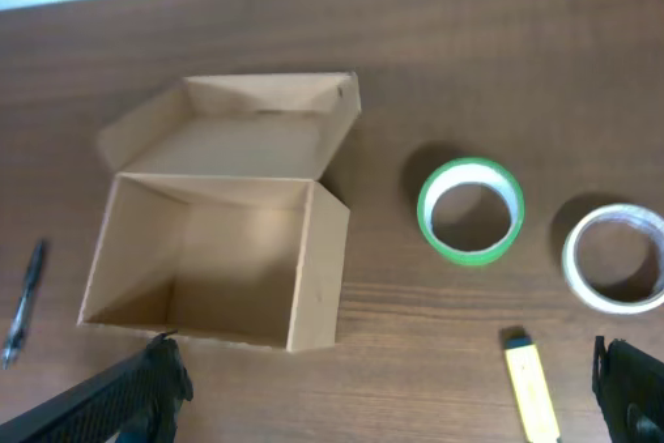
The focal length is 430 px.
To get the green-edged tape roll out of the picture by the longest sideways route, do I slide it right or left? left
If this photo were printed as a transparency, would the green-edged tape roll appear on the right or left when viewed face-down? left
